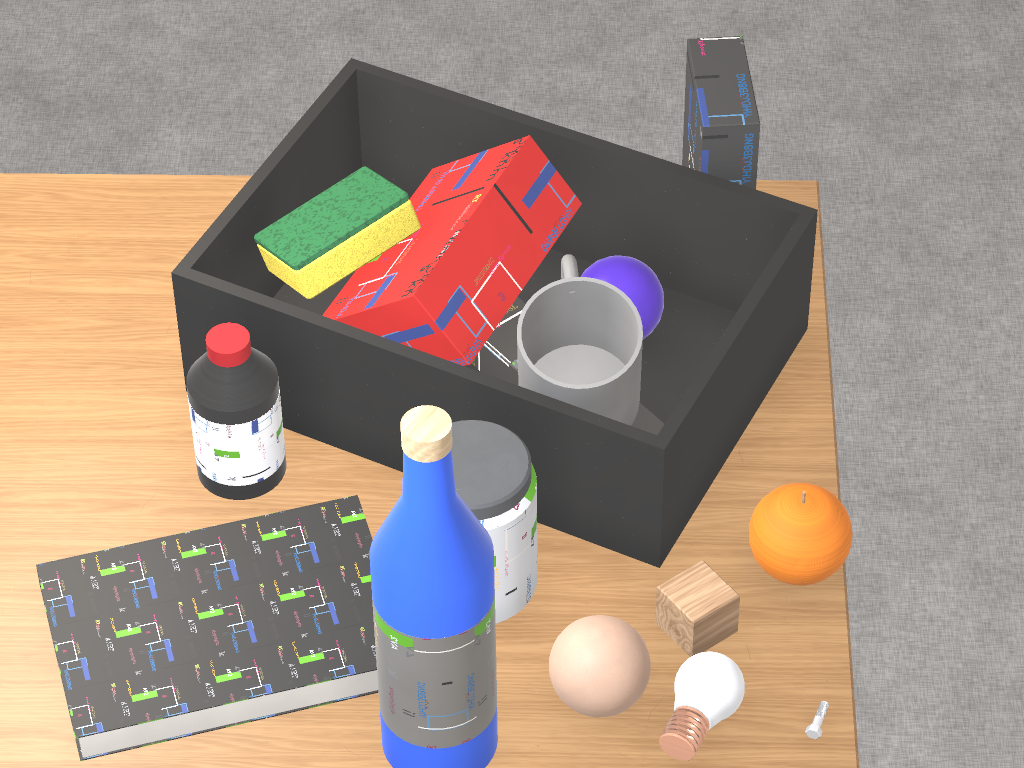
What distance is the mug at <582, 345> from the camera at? 2.12 m
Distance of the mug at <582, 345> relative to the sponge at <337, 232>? 0.19 m
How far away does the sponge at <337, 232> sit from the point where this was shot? 2.12 m
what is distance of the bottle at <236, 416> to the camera 2.05 m
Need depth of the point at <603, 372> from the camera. 2.11 m
